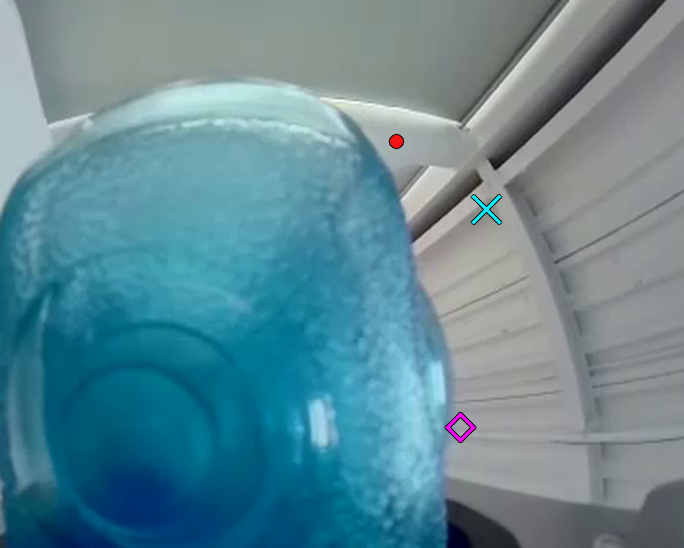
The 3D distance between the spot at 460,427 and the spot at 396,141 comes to 7.1 feet.
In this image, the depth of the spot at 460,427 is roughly 7.6 feet.
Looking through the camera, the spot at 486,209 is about 6.9 feet away.
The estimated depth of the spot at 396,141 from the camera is 5.2 feet.
